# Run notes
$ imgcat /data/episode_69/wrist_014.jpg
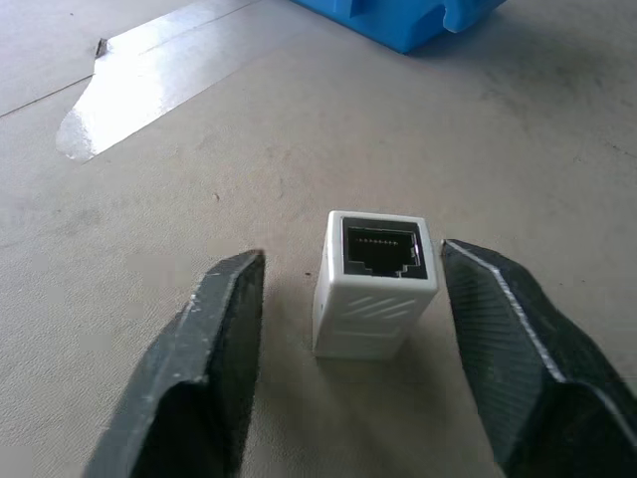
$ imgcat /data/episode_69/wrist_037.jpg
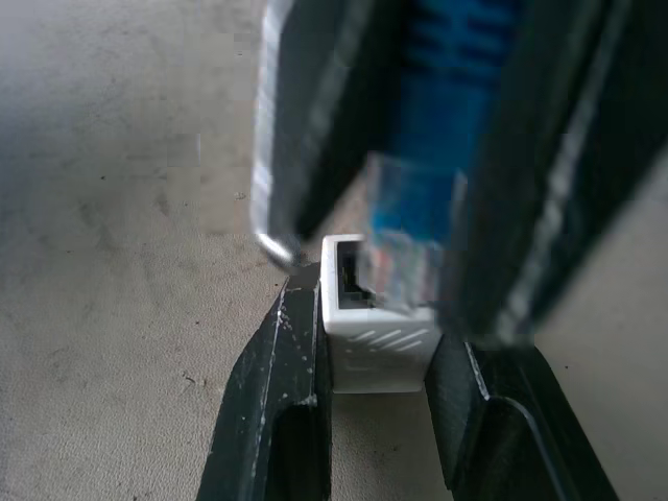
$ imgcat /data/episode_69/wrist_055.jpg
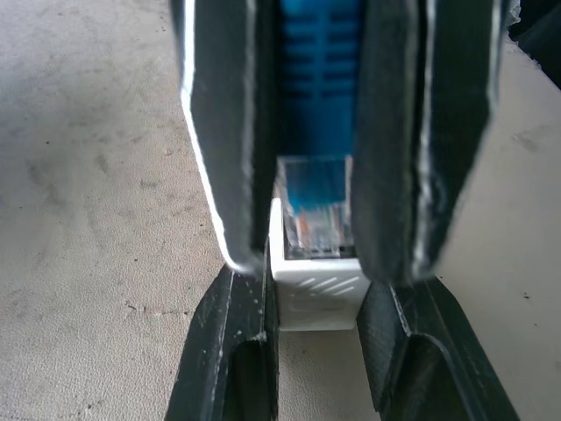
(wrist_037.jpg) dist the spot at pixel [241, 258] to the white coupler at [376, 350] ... 4.8 cm.
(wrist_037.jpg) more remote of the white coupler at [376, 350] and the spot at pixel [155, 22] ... The spot at pixel [155, 22].
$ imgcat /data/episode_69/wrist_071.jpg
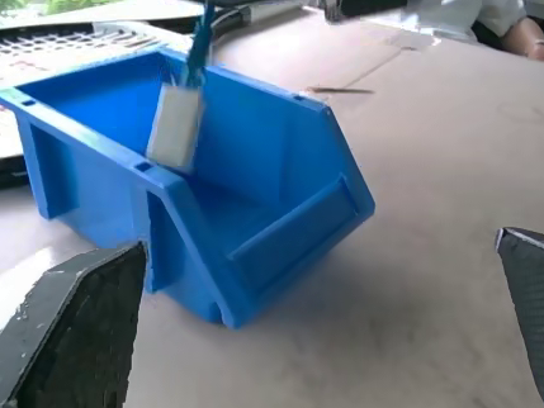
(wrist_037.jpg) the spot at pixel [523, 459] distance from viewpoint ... 5.7 cm.
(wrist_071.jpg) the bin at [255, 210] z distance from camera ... 27.2 cm.
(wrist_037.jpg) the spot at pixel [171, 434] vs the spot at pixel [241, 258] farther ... The spot at pixel [241, 258].
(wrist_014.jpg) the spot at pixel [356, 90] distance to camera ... 15.3 cm.
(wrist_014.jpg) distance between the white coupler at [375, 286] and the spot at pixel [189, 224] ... 5.7 cm.
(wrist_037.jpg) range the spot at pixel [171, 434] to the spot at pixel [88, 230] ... 5.8 cm.
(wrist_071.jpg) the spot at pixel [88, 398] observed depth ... 7.0 cm.
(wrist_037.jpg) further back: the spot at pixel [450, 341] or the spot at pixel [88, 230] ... The spot at pixel [88, 230].
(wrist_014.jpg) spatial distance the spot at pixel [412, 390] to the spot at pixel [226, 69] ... 13.7 cm.
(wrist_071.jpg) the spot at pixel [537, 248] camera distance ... 8.6 cm.
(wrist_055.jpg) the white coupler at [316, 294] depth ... 7.7 cm.
